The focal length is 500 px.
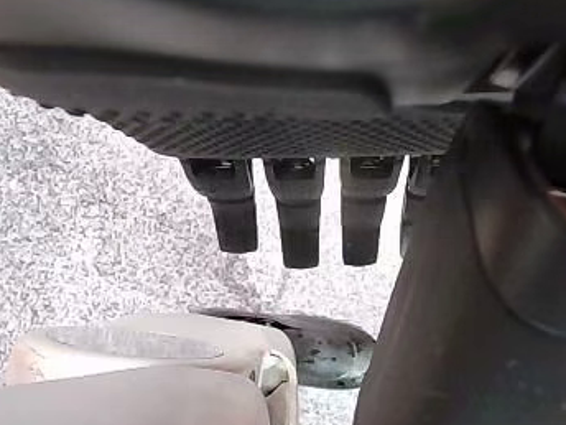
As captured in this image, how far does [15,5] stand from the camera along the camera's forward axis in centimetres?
5.7

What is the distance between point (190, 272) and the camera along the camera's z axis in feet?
1.655

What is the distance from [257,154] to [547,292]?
0.078m

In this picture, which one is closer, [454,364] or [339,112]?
[454,364]

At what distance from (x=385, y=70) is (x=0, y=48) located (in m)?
0.043

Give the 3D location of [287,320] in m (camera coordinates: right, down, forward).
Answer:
(0.004, 0.101, 0.460)

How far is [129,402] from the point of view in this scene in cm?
9.0

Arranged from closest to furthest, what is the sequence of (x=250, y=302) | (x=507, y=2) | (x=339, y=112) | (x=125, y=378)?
(x=507, y=2) → (x=339, y=112) → (x=125, y=378) → (x=250, y=302)

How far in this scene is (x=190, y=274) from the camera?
50.4 centimetres

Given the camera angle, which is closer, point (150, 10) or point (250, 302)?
point (150, 10)

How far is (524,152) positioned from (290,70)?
0.028 metres

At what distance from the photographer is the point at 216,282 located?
499 millimetres

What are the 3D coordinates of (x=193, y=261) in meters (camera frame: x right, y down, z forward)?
(-0.089, 0.050, 0.508)

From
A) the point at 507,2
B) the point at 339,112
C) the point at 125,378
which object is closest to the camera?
the point at 507,2

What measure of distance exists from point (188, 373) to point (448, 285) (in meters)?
0.083

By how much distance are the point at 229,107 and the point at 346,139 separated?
0.104 ft

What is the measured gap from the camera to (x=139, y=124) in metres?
0.097

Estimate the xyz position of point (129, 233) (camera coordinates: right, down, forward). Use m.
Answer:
(-0.152, 0.024, 0.521)

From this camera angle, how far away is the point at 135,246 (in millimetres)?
517

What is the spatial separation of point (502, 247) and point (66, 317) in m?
0.512

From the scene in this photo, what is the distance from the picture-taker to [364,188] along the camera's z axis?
156 mm

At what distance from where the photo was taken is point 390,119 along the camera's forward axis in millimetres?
87

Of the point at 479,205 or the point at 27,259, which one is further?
the point at 27,259
